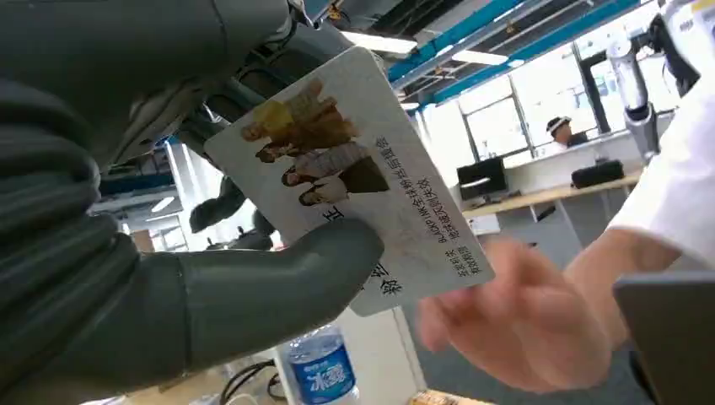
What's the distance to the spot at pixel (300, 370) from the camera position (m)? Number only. 0.36
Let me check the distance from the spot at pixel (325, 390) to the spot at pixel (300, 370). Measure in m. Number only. 0.03
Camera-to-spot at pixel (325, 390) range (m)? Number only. 0.37
